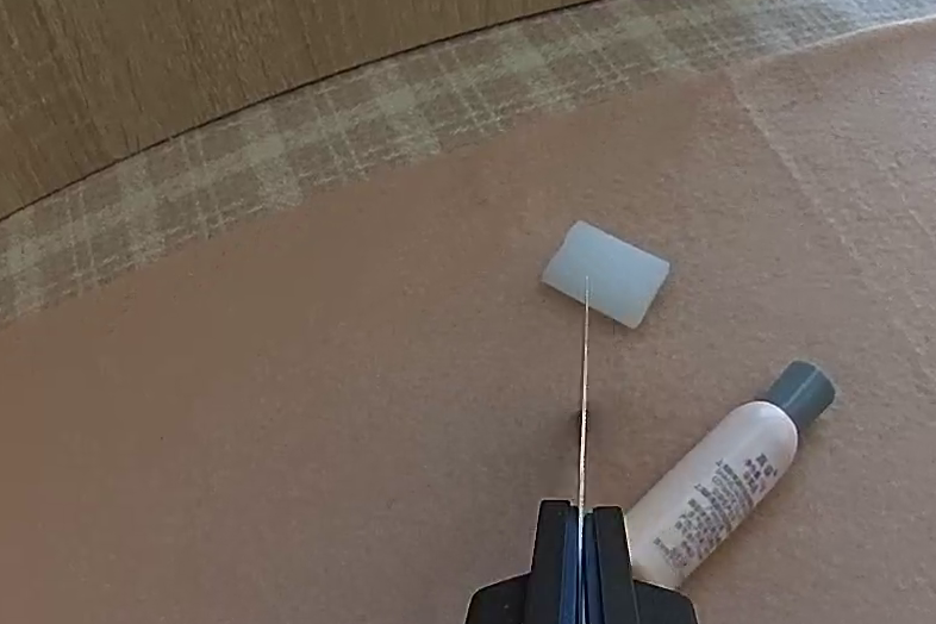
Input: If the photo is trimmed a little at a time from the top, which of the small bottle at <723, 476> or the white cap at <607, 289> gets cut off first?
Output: The white cap
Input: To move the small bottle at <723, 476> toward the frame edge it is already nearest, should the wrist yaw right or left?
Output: Left
